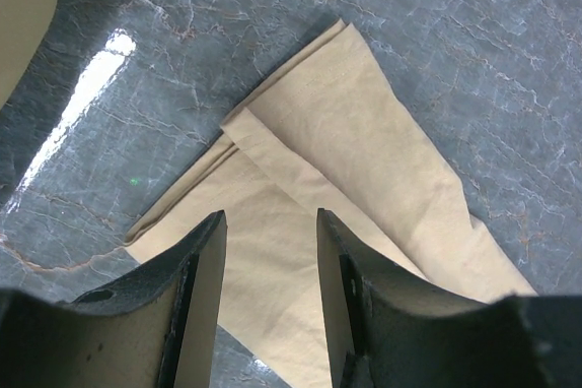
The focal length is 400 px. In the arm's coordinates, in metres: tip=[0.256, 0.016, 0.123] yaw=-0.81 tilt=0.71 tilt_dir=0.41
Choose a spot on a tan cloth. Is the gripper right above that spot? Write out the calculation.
Tan cloth: at (323, 136)
Going straight down, the gripper lands at: (223, 164)
Error right in the picture ≈ 0.068 m
Error up in the picture ≈ 0.014 m
Picture right, in the arm's axes = (cos(yaw), sin(yaw)) = (cos(-0.81), sin(-0.81)) = (0.689, -0.724)
Picture up, in the arm's axes = (-sin(yaw), cos(yaw)) = (0.724, 0.689)
Move = error right * picture right + error up * picture up = 0.068 * (0.689, -0.724) + 0.014 * (0.724, 0.689) = (0.057, -0.040) m
Target = tip + move = (0.256, 0.016) + (0.057, -0.040) = (0.313, -0.024) m
Distance to move = sqrt(0.057^2 + (-0.040)^2) = 0.070 m
Lined up (within 0.02 m)? 0.070 >= 0.02, so no
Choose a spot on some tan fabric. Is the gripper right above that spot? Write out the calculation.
Tan fabric: at (12, 22)
Going straight down, the gripper lands at: (223, 164)
Error right in the picture ≈ -0.085 m
Error up in the picture ≈ 0.072 m
Picture right, in the arm's axes = (cos(yaw), sin(yaw)) = (cos(-0.81), sin(-0.81)) = (0.689, -0.724)
Picture up, in the arm's axes = (-sin(yaw), cos(yaw)) = (0.724, 0.689)
Move = error right * picture right + error up * picture up = -0.085 * (0.689, -0.724) + 0.072 * (0.724, 0.689) = (-0.006, 0.111) m
Target = tip + move = (0.256, 0.016) + (-0.006, 0.111) = (0.250, 0.127) m
Distance to move = sqrt((-0.006)^2 + 0.111^2) = 0.111 m
Lined up (within 0.02 m)? 0.111 >= 0.02, so no
